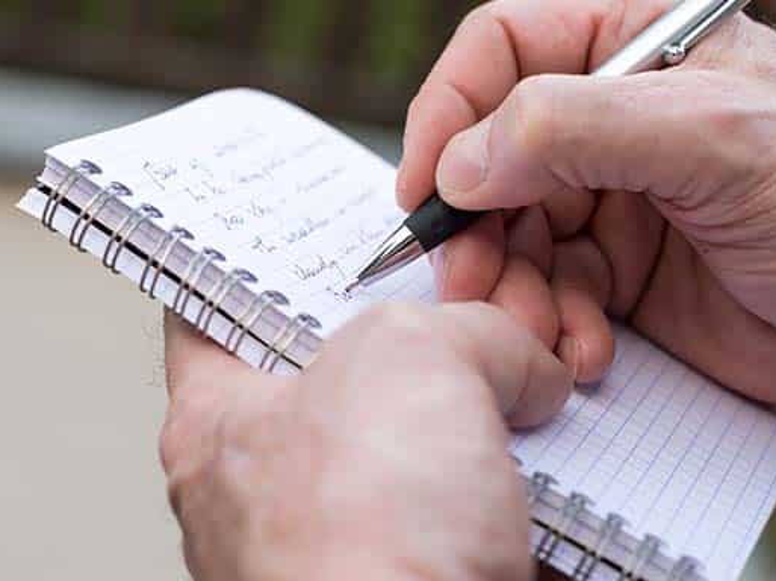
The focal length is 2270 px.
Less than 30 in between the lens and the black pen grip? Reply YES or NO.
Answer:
YES.
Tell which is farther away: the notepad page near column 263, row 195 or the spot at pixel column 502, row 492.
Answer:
The notepad page near column 263, row 195.
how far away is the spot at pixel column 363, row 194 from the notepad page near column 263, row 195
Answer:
1.3 in.
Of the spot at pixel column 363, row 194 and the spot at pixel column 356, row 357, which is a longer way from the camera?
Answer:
The spot at pixel column 363, row 194.
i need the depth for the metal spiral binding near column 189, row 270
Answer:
16.9 in.
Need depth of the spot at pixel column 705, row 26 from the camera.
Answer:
18.8 in.
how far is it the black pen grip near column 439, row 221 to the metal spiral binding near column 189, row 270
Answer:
2.3 in.
